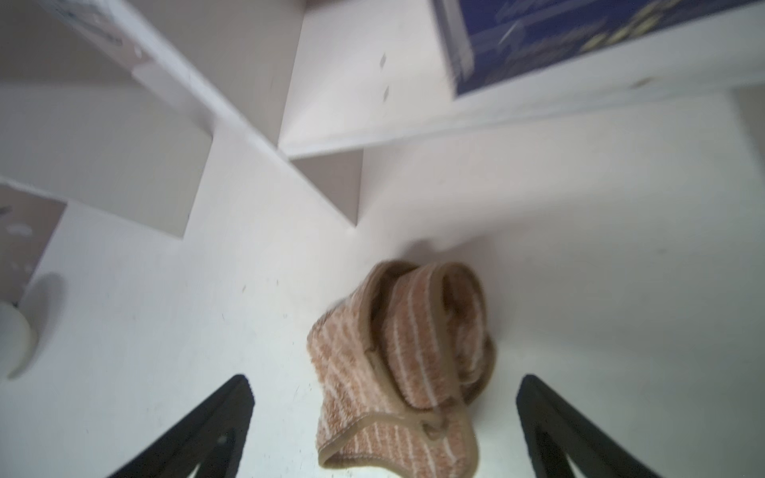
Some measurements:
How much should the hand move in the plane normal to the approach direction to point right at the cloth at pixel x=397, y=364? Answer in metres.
right: 0.008 m and down: 0.054 m
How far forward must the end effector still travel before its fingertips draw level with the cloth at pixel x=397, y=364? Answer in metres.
approximately 0.055 m
